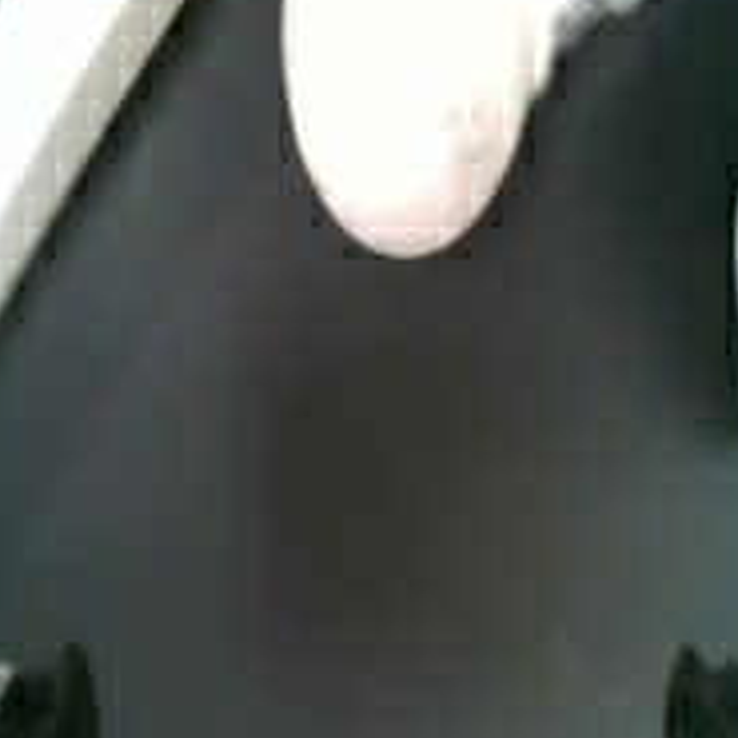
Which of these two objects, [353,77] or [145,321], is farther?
[145,321]

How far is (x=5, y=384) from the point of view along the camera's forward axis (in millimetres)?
194

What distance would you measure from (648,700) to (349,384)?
11.2cm

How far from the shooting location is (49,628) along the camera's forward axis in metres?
0.202

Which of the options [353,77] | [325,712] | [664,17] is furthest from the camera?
[325,712]

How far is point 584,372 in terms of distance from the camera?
0.642 ft

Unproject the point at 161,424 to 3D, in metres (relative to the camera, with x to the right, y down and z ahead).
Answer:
(-0.065, 0.010, 0.196)

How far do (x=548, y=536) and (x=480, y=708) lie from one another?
3.9cm

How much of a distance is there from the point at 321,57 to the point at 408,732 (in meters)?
0.127

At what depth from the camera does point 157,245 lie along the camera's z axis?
0.190 meters

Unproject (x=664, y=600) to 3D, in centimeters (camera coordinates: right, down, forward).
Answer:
(9.3, 4.1, 20.3)

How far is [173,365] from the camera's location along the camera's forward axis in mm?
194

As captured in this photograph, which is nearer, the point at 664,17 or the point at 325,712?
the point at 664,17

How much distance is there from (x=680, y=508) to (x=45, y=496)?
0.199 meters

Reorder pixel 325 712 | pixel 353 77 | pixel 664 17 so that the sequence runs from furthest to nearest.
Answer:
pixel 325 712, pixel 664 17, pixel 353 77

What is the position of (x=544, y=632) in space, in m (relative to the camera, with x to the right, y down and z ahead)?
(0.056, 0.048, 0.204)

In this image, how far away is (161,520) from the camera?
0.199 m

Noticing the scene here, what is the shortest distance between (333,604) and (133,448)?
69 mm

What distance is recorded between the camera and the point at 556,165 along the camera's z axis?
190 millimetres

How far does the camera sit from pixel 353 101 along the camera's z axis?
0.140 meters

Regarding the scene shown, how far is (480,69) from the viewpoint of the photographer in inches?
5.22

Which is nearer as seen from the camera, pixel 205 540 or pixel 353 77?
pixel 353 77
